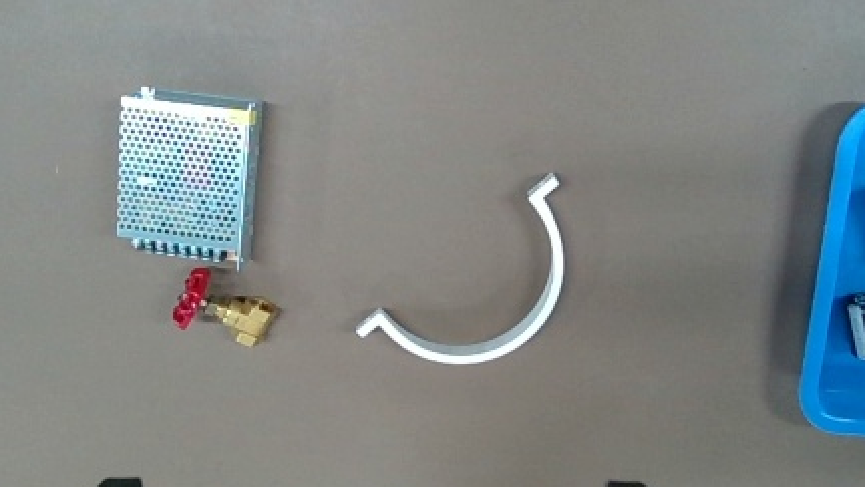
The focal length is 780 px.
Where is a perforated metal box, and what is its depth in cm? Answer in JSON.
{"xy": [186, 145], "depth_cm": 58.7}
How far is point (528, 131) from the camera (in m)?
0.609
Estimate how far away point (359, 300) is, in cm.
64.3
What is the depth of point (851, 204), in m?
0.605
